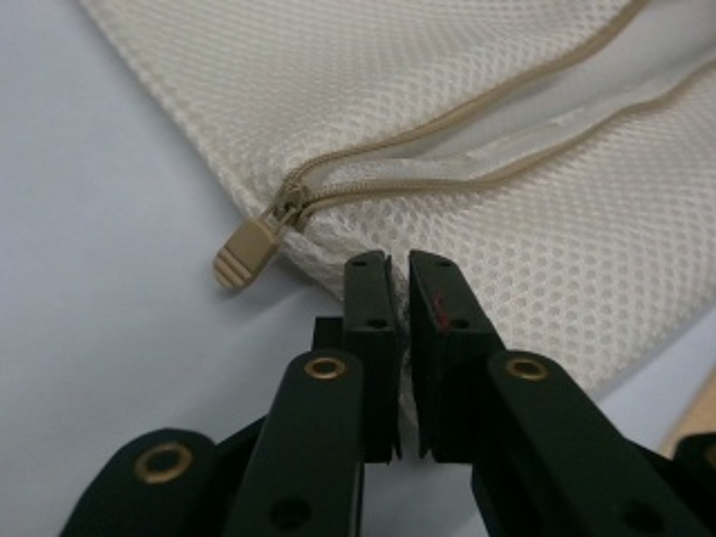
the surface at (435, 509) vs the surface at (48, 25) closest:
The surface at (435, 509).
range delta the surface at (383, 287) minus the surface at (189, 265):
-26 millimeters.
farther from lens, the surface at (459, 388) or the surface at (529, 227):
The surface at (529, 227).
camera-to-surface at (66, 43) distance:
140 millimeters.
